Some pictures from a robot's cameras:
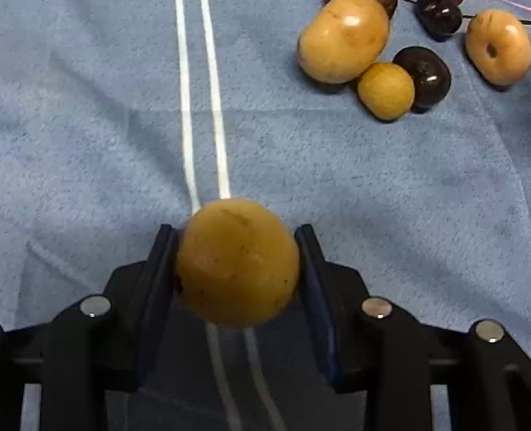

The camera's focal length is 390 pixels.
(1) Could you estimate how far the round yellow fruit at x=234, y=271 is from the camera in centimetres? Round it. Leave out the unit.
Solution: 10
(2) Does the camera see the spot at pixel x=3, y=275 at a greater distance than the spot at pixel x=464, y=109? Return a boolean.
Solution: false
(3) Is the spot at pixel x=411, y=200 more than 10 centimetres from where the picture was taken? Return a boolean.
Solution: true
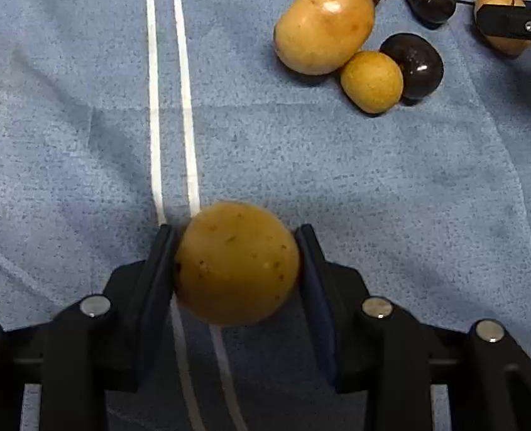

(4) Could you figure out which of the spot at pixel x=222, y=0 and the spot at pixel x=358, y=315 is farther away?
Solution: spot at pixel x=222, y=0
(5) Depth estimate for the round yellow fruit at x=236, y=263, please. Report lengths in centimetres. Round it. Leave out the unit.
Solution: 10
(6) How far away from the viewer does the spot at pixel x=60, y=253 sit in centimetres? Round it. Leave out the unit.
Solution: 12
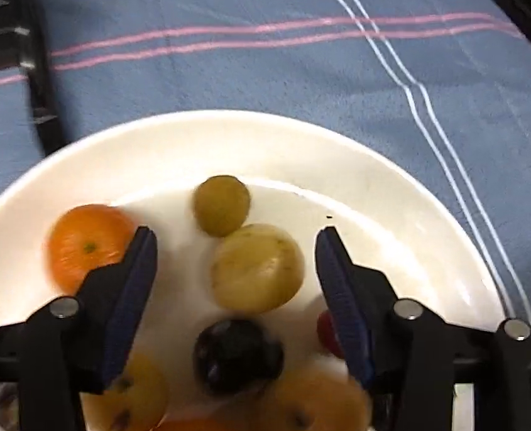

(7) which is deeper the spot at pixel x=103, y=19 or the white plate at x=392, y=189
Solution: spot at pixel x=103, y=19
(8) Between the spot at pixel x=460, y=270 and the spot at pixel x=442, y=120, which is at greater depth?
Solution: spot at pixel x=442, y=120
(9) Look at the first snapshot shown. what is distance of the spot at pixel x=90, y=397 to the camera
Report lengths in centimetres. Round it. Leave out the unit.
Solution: 6
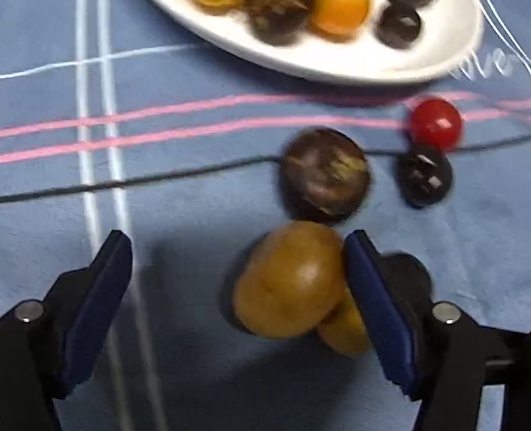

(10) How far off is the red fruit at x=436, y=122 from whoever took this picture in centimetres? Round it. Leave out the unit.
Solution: 18
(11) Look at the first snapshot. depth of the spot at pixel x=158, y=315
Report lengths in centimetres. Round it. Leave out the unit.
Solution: 9
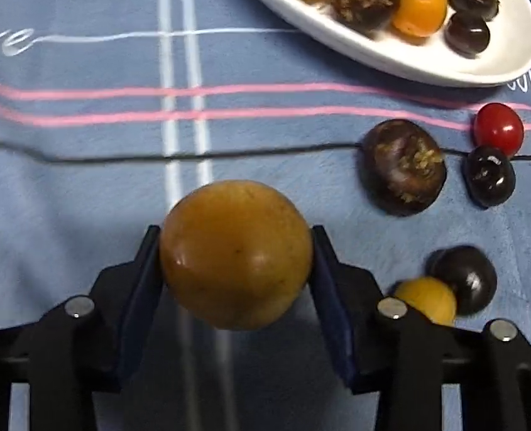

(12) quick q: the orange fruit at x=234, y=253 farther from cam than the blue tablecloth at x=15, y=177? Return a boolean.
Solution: false
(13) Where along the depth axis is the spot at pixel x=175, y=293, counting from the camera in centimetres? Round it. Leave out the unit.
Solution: 11
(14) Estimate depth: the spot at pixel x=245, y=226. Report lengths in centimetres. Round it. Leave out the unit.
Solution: 10
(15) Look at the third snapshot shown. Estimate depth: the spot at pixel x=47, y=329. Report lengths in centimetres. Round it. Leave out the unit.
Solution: 7
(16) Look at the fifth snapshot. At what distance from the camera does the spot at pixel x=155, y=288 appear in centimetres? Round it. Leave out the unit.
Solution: 10
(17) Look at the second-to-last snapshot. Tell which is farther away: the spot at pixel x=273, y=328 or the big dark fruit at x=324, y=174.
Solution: big dark fruit at x=324, y=174
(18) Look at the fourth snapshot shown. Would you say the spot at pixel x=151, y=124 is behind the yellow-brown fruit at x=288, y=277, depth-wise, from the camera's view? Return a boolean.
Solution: true
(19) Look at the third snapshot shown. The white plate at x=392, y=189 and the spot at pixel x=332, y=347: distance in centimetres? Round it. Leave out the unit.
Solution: 8
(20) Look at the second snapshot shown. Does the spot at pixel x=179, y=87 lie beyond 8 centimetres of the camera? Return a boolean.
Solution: true
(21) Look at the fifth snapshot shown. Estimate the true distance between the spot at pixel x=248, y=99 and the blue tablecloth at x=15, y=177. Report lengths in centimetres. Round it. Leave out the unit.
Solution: 11
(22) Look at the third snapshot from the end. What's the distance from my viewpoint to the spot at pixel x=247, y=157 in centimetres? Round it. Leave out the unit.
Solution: 18
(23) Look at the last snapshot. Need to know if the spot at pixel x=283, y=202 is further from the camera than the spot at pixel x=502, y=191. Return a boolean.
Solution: false
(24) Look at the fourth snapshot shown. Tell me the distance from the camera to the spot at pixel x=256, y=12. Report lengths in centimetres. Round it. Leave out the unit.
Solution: 17
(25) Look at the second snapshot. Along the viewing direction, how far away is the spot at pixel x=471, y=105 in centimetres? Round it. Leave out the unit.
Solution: 18
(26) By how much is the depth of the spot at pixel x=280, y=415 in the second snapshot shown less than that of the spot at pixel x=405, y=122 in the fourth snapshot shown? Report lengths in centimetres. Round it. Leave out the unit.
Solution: 8
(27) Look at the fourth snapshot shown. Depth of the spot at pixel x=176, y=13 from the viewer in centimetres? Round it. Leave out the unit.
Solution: 15
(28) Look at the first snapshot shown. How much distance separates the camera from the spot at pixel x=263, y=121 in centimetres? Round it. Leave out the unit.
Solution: 16
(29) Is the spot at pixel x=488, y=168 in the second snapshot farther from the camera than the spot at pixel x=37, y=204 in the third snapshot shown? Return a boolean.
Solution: true
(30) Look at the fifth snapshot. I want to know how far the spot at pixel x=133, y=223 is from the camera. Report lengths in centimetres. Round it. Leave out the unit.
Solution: 15
